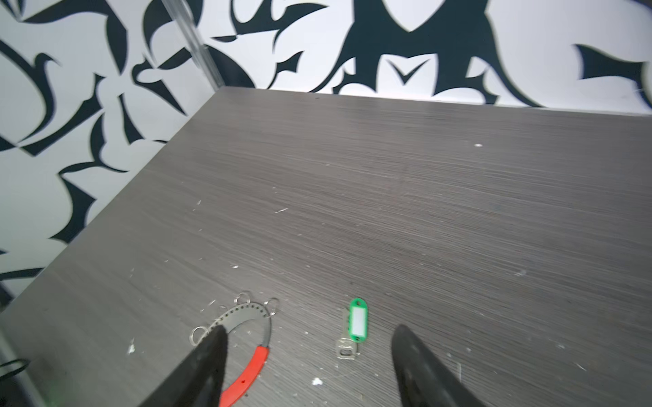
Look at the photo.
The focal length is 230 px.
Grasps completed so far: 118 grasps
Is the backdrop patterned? Yes, it's patterned.
Find the distance between the spot at <554, 297> and the green-tagged key at <358, 321>. No need to be exact. Tell me briefly. About 222 mm, straight-line.
distance camera the green-tagged key at <358, 321>
No need to be exact. Tell me briefly. Close to 284 mm.
Judging from the image, how far is the spot at <462, 390> from the spot at <340, 175>? No need to be exact. Tell me briefly. Just about 378 mm.
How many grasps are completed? 118 grasps.
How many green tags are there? Just one.
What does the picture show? A robot gripper is above a grey wood-grain surface holding a green tag with a small metal piece and a curved metal tool with a red handle, with black-and-white patterned panels behind.
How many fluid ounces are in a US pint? There are 16 US fluid ounces in a US pint.
The spot at <462, 390> or the spot at <554, 297>: which one is nearer the camera? Answer in a sentence. The spot at <462, 390> is closer.
